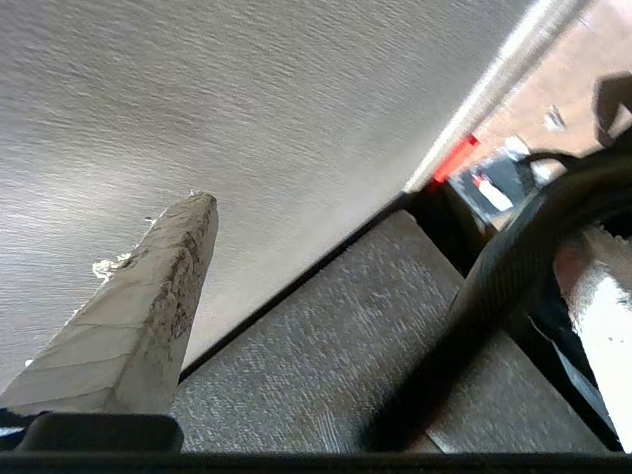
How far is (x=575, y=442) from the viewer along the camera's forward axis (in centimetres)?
66.7

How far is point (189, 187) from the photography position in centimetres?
15.6

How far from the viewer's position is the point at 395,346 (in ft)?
2.21

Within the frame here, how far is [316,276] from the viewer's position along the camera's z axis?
70.7 centimetres
